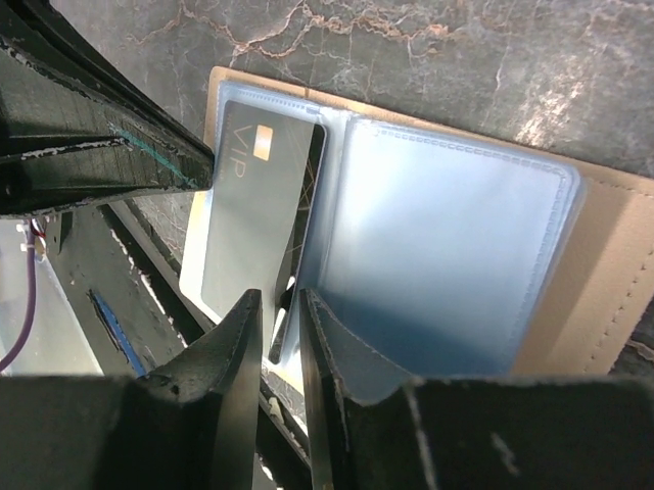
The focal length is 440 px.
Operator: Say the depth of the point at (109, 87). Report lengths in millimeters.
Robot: approx. 145 millimeters
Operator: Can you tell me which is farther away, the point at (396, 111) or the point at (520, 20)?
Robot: the point at (396, 111)
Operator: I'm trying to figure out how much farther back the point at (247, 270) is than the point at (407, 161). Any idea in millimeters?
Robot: approx. 49 millimeters
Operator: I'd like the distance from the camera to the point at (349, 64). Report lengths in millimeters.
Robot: approx. 132 millimeters
